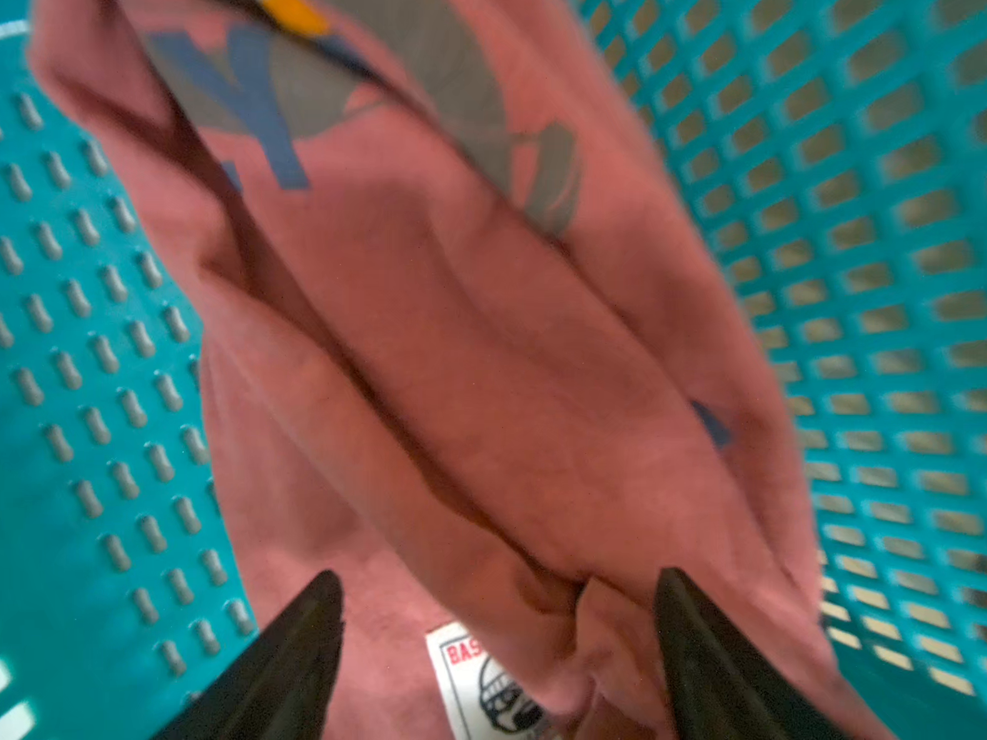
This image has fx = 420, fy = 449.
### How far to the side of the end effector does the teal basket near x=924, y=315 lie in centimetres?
9.5 cm to the right

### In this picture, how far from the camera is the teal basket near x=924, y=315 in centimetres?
9.2 cm

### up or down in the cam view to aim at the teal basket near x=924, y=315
up

